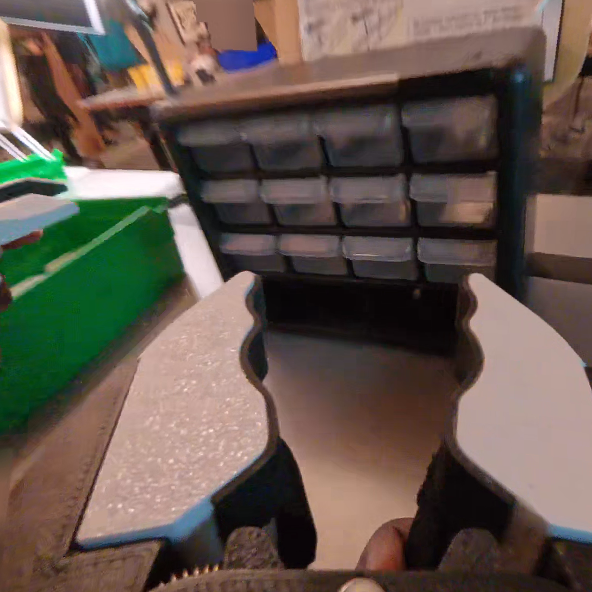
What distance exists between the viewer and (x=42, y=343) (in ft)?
1.417

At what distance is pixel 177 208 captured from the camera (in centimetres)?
82.6

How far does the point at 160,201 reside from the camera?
0.560 m

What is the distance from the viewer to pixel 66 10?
784mm

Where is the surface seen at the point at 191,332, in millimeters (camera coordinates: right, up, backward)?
(-23, -9, -104)

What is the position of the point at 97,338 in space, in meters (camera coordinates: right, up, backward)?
(-0.197, -0.046, -0.485)

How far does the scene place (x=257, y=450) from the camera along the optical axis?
0.073 meters

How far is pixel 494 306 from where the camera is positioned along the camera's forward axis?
10.3 centimetres

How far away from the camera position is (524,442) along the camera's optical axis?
0.069 meters

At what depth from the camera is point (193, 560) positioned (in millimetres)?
67

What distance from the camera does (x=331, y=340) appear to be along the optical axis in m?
0.407
